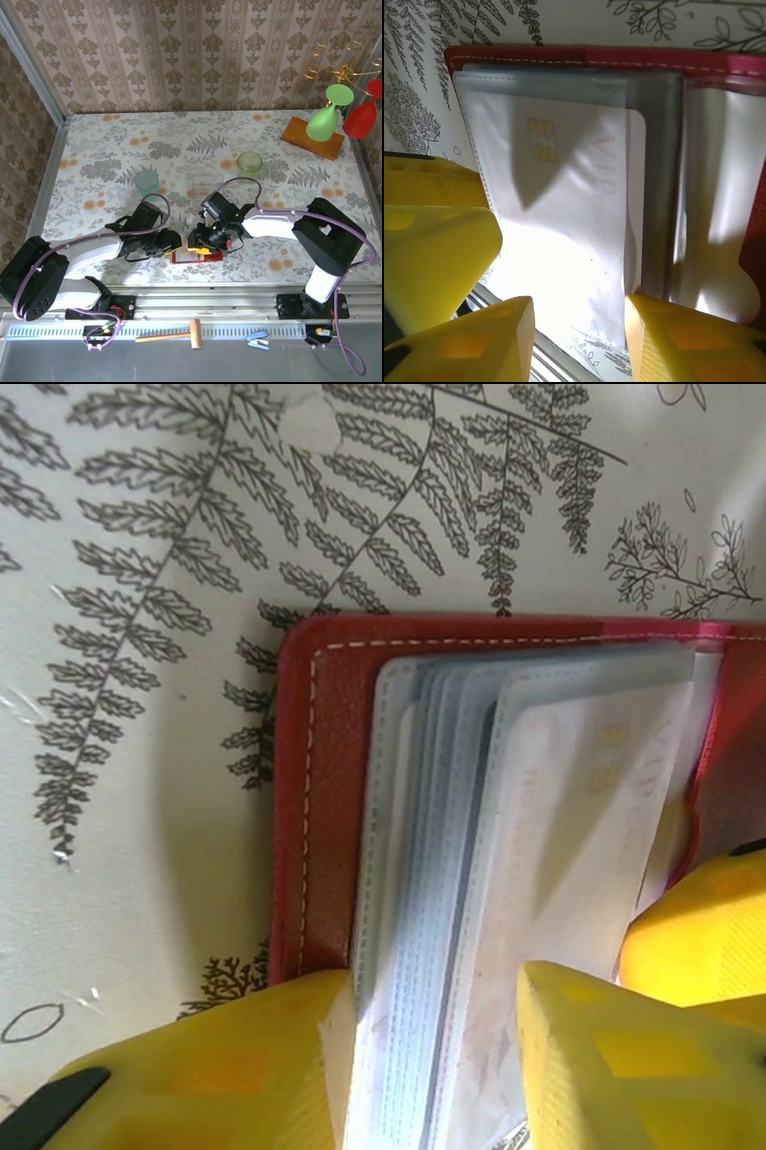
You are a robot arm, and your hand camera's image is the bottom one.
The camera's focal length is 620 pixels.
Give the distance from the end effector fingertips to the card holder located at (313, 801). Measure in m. ~0.037 m.
